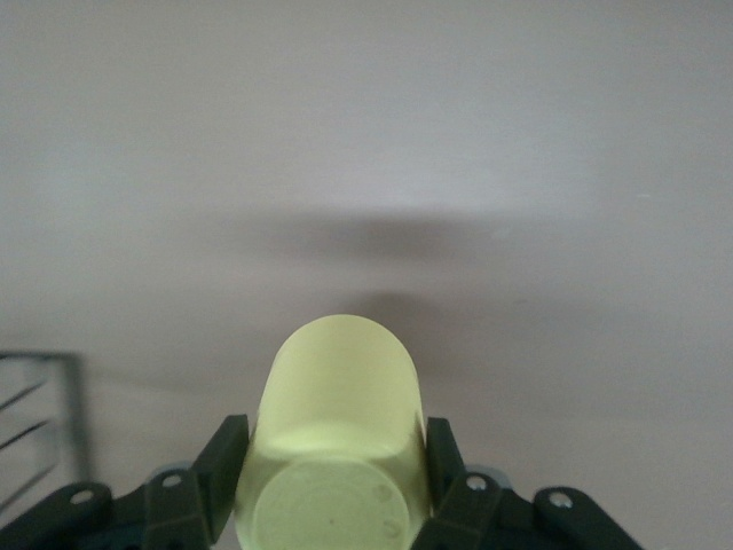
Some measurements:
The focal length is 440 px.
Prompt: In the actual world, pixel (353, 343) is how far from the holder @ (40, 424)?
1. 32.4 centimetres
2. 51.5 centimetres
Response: 1. 32.4 centimetres

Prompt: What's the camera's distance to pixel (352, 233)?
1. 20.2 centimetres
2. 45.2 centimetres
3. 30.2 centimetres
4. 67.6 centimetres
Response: 3. 30.2 centimetres

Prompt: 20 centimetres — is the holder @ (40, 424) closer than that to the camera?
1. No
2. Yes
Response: 1. No

